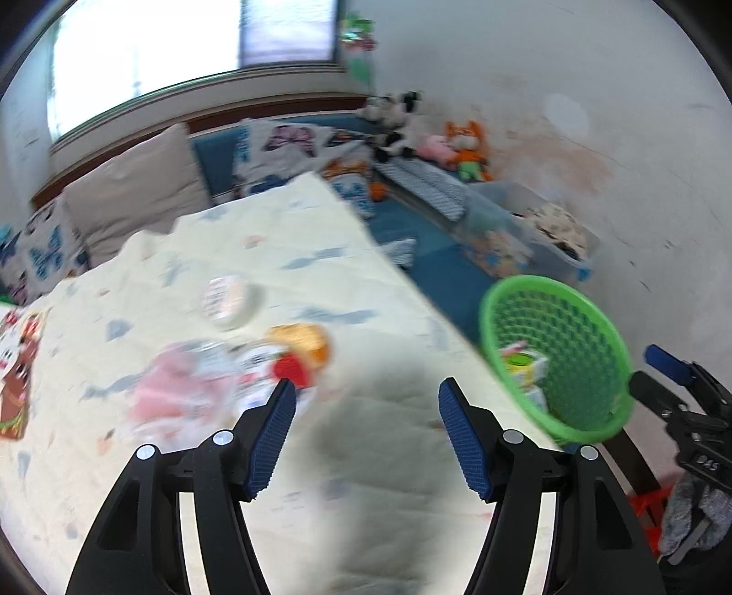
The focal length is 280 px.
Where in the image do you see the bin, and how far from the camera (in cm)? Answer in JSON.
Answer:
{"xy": [556, 353], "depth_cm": 42.6}

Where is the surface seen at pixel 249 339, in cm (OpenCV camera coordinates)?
(-12.2, 2.9, 27.8)

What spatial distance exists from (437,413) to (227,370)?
0.190 m

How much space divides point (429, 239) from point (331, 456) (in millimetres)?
908

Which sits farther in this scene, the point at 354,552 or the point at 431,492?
the point at 431,492

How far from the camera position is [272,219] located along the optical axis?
1.404 feet

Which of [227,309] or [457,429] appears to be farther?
[227,309]

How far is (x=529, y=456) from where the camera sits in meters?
0.062

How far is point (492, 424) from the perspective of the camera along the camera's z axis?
0.081m

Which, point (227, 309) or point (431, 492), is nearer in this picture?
point (431, 492)

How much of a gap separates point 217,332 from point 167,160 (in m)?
0.914

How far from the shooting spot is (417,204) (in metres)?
1.100

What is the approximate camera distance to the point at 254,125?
2.869 feet

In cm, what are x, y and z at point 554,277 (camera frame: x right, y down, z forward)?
(50.8, -9.2, 63.1)

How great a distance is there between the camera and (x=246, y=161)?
2.997 feet

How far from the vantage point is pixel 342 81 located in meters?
1.477

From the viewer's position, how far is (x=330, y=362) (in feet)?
0.881

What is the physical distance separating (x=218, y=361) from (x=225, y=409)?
44 mm
